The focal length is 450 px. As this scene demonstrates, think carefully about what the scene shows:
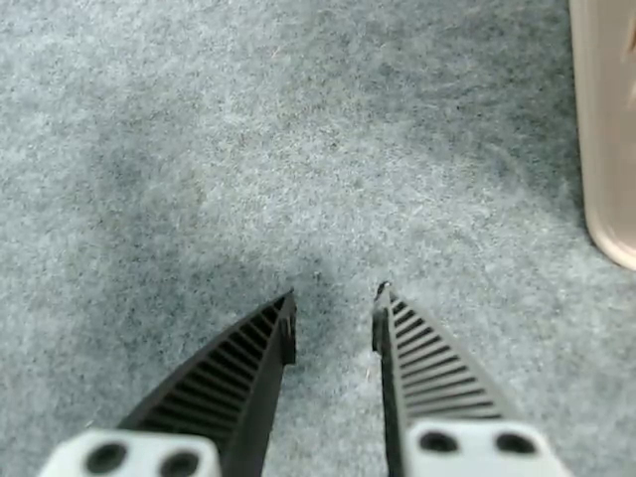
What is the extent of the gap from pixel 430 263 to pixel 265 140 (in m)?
0.078

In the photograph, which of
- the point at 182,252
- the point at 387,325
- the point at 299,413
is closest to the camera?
the point at 387,325

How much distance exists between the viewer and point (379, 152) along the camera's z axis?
6.44 inches

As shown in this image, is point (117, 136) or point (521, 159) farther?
point (117, 136)

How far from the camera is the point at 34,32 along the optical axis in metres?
0.214

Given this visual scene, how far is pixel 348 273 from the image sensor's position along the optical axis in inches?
6.12

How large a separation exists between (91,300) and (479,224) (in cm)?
14.6

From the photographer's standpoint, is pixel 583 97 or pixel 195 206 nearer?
pixel 583 97

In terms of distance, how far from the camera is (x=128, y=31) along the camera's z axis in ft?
0.665

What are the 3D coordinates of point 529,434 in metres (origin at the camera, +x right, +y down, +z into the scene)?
(0.034, 0.032, 0.073)

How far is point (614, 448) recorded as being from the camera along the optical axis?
0.127 metres

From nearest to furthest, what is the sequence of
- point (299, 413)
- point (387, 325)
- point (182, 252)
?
1. point (387, 325)
2. point (299, 413)
3. point (182, 252)

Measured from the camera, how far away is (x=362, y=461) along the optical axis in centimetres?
14.0

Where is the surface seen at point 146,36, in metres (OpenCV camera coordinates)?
(-0.076, -0.090, 0.200)

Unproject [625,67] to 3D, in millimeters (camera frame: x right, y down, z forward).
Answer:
(85, -48, 124)

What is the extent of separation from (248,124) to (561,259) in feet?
0.400

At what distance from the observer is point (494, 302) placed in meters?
0.144

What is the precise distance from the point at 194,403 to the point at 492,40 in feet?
0.517

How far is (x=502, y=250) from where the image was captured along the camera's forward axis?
0.483 ft

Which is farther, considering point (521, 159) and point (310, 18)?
point (310, 18)

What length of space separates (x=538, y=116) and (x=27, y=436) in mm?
217

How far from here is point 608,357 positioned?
0.133 m
